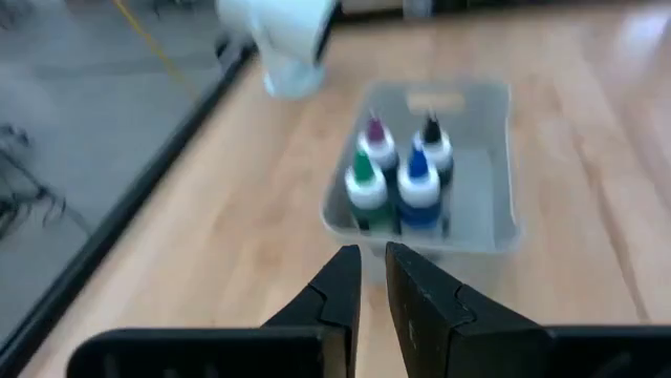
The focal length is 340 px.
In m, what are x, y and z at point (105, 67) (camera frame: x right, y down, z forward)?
(-1.975, -1.056, 2.848)

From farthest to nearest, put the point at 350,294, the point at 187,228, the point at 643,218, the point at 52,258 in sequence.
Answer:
the point at 52,258, the point at 187,228, the point at 643,218, the point at 350,294

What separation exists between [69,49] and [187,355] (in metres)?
4.465

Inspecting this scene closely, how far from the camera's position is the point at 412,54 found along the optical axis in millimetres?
537

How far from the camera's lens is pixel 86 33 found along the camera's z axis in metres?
3.593

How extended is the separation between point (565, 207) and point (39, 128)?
3085 mm

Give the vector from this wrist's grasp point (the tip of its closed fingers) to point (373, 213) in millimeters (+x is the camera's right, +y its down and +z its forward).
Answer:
(15, -4, 128)

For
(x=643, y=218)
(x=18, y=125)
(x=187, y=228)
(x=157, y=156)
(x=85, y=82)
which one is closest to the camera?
(x=643, y=218)

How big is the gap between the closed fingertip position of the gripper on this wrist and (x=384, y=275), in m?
0.170

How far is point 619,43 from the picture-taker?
45.3cm

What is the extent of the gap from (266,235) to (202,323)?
100mm

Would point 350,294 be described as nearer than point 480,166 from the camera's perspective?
Yes

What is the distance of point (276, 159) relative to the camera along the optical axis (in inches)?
16.94

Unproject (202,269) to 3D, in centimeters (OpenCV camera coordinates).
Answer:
(-13.5, 7.7, 33.7)

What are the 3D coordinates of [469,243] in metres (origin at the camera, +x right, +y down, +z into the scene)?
(0.115, 0.044, 0.298)

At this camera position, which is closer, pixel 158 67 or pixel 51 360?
pixel 51 360

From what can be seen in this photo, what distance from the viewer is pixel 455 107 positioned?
0.349m

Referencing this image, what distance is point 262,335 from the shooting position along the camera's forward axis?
0.112ft

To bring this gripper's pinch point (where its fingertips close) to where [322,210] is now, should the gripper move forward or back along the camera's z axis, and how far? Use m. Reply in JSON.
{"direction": "forward", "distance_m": 0.141}

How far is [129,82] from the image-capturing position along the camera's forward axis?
100.76 inches

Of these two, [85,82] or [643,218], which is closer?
[643,218]

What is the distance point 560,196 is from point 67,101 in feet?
10.653

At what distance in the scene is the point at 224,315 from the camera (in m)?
0.299

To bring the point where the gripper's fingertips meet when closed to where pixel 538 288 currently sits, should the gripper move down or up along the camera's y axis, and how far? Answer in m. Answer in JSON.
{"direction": "down", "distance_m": 0.056}

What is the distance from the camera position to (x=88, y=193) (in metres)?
1.734

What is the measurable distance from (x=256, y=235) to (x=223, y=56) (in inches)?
16.56

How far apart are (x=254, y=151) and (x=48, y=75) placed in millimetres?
3680
